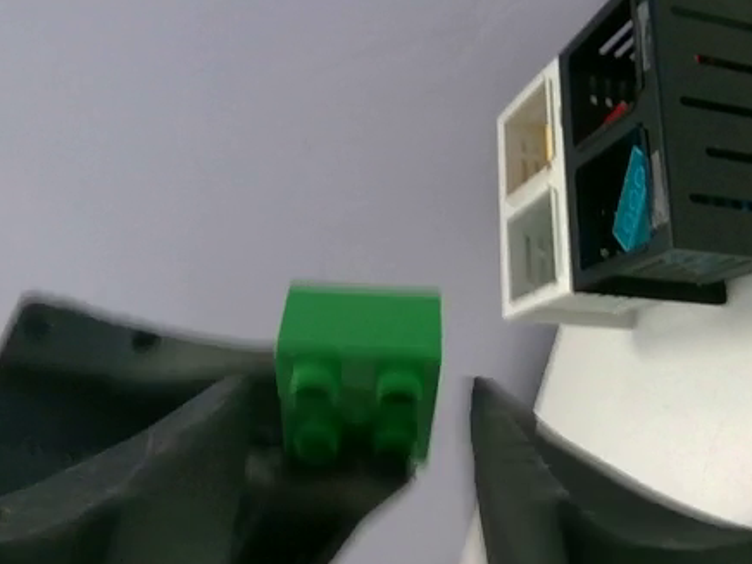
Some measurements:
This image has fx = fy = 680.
What lateral correction lines the TCP up with the small green plastic lego brick seen at (359, 349)?
0.1 centimetres to the right.
